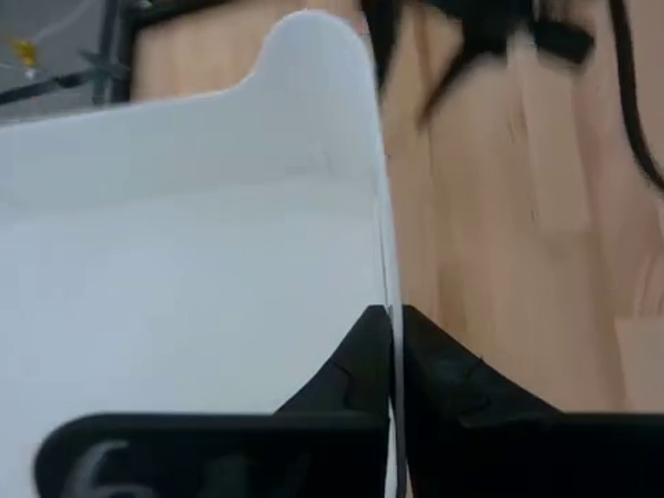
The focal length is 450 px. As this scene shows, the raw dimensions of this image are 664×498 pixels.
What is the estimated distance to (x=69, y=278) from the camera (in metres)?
0.20

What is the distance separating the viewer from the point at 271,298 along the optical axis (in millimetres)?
178

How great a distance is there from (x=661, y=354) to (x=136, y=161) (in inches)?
15.23

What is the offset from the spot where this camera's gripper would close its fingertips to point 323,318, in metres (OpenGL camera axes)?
(-0.019, -0.007, -0.064)

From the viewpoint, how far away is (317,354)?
0.17 metres

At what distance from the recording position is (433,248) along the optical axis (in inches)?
16.27

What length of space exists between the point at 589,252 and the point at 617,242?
2.3 centimetres

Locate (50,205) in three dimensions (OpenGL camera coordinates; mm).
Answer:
(-125, 19, -204)

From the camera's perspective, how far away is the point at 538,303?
372 millimetres

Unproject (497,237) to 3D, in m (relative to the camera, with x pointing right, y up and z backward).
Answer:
(0.149, 0.011, -0.396)

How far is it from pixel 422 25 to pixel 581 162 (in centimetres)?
22.2

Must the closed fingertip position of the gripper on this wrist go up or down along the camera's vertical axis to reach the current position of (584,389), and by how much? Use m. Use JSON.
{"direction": "down", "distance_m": 0.092}

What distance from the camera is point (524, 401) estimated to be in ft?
0.20

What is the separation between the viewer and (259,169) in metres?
0.19

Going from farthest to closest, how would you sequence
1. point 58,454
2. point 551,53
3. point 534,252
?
point 534,252 → point 551,53 → point 58,454

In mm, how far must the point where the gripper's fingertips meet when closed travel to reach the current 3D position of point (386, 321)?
16

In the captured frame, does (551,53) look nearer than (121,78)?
Yes

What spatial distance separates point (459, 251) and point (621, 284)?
134 mm

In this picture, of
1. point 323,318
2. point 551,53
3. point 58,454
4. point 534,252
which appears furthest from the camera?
point 534,252

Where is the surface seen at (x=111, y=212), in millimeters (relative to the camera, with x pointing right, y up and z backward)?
(-98, 16, -203)

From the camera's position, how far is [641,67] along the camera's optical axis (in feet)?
1.27

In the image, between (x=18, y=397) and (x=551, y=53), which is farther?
(x=551, y=53)

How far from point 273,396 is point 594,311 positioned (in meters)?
0.30

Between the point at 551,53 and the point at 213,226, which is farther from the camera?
the point at 551,53

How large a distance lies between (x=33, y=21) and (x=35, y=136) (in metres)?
0.69

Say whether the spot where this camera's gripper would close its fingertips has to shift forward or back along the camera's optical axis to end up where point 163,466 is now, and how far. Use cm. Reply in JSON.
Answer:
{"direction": "back", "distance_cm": 7.4}

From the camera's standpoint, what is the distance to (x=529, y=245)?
38.5 centimetres
